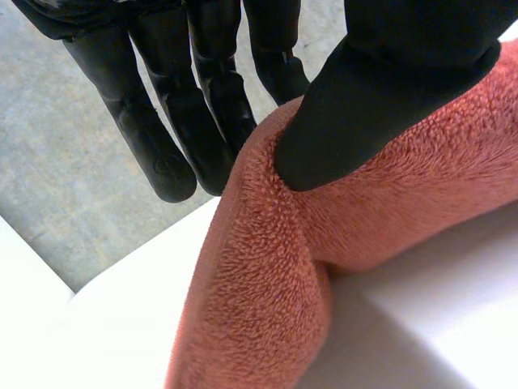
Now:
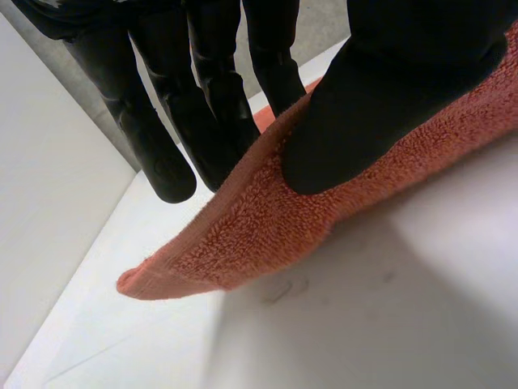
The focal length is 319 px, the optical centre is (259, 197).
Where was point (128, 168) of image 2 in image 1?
[65, 290]
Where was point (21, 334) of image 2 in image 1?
out of view
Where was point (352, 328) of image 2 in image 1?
out of view
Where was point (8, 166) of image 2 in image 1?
out of view
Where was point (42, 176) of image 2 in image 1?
out of view
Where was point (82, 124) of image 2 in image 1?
[14, 250]
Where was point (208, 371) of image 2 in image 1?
out of view
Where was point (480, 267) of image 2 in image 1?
out of view
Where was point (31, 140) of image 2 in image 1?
out of view
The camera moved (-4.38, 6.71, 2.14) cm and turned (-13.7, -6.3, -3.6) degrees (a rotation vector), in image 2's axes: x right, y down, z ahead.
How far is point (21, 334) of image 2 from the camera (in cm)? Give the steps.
Same point in image 1: out of view, so can't triangulate
Estimated depth ≈ 31.5 cm
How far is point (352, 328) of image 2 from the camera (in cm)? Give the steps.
Same point in image 1: out of view, so can't triangulate
Estimated depth ≈ 13.6 cm
